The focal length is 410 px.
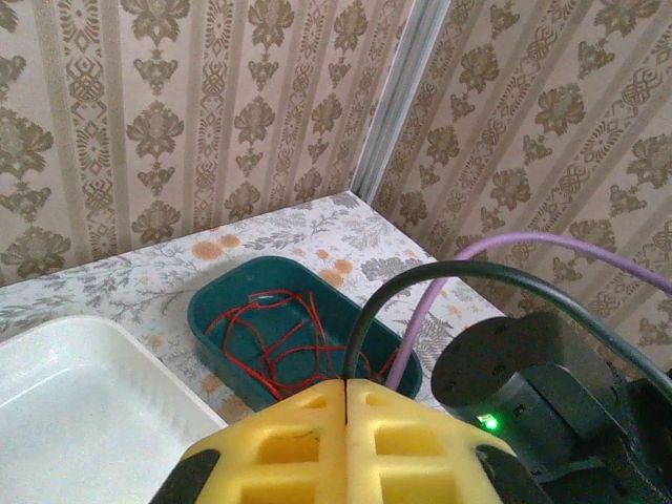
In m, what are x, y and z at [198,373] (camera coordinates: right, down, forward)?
(-0.151, 0.129, 0.437)

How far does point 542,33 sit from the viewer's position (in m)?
0.559

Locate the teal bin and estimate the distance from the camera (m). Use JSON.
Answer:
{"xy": [222, 289], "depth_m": 0.465}

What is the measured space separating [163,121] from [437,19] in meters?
0.454

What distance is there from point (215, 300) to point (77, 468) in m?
0.195

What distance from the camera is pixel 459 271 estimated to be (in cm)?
8.9

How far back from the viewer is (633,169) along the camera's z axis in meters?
0.532

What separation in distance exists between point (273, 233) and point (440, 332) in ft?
0.971

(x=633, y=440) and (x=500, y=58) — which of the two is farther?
(x=500, y=58)

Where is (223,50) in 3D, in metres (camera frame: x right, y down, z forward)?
(-0.137, -0.237, 0.477)

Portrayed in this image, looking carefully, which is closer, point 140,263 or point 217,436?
point 217,436

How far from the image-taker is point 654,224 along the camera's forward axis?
532mm

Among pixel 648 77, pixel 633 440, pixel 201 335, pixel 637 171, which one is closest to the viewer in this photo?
pixel 633 440

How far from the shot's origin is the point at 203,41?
1.488ft

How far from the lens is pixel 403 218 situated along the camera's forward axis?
2.701 ft

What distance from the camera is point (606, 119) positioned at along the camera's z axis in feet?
1.760

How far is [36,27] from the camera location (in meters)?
0.348

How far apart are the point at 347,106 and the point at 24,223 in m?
0.484

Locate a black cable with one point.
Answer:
(413, 275)
